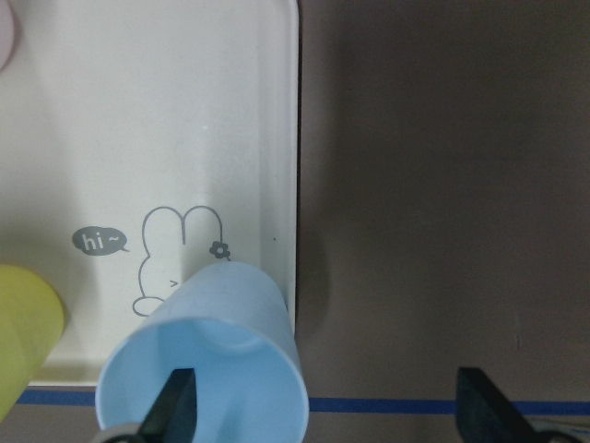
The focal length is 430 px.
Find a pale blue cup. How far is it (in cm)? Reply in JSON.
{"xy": [263, 403], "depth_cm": 19.4}
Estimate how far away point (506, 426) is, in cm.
11.1
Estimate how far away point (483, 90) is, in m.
0.208
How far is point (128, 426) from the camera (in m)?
0.110
